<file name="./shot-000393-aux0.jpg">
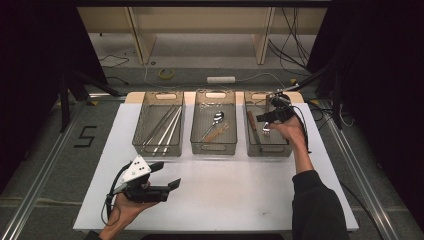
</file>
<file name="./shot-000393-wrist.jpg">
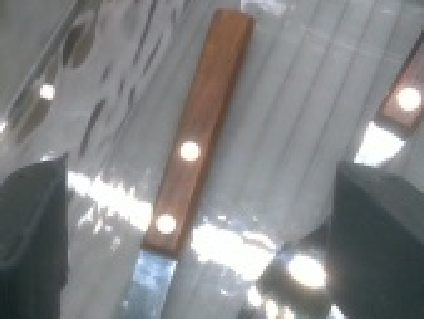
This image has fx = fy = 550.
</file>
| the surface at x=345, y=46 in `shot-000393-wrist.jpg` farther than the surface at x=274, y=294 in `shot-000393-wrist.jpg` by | 0.035 meters |
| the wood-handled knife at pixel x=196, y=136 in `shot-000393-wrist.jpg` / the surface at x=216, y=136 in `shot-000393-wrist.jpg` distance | 0.007 meters |
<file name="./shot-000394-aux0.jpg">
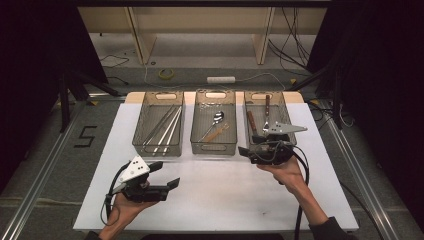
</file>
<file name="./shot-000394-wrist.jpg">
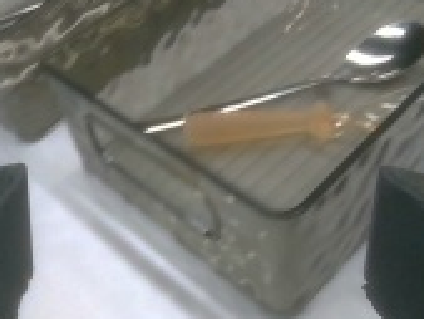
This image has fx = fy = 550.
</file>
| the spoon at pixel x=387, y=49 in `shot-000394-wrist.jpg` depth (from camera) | 0.317 meters |
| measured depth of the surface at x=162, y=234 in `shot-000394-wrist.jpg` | 0.274 meters |
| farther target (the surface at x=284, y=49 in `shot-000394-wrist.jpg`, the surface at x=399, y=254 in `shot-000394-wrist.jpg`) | The surface at x=284, y=49 in `shot-000394-wrist.jpg` |
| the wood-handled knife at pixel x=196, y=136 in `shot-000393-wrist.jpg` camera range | 0.194 meters |
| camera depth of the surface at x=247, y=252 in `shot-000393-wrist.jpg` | 0.192 meters |
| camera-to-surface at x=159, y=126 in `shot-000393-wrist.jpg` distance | 0.209 meters |
